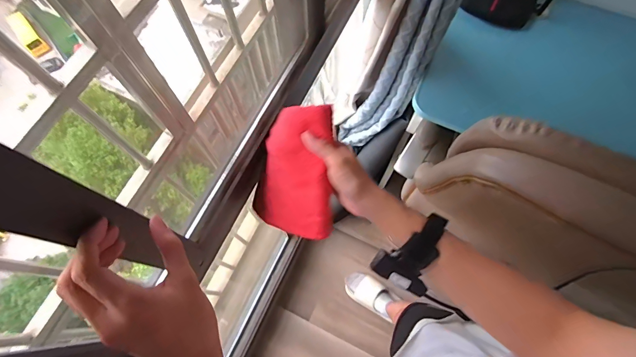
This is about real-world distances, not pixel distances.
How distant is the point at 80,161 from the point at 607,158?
2.996 ft

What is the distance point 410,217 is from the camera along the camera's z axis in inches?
16.40

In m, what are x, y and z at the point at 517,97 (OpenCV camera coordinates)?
(0.546, -0.224, 0.978)

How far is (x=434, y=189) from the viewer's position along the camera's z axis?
634 millimetres

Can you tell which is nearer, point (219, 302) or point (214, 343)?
point (214, 343)

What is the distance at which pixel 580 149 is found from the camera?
0.492m

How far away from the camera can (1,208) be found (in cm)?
18.6

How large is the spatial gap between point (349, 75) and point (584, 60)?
61.2 centimetres

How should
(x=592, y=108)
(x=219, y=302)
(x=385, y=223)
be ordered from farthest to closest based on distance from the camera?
1. (x=219, y=302)
2. (x=592, y=108)
3. (x=385, y=223)

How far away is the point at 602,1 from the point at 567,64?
0.406 m

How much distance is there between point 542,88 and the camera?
0.954 m

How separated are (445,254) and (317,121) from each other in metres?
0.220

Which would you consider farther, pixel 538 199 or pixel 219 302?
pixel 219 302

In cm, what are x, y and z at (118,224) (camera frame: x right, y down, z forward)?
(-16.5, 3.8, 28.4)

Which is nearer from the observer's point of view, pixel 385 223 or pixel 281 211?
pixel 385 223

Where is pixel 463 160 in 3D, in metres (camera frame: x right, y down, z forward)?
(0.243, -0.030, 0.600)

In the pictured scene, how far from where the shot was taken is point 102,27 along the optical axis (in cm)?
44.3

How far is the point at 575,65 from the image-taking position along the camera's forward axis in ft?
3.007

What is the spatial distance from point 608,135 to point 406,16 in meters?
0.597

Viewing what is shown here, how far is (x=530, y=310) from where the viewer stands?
0.367 metres

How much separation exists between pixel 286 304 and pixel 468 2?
123.0 cm

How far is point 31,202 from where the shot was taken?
0.202 metres

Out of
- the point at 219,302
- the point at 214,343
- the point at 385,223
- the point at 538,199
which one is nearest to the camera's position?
the point at 214,343
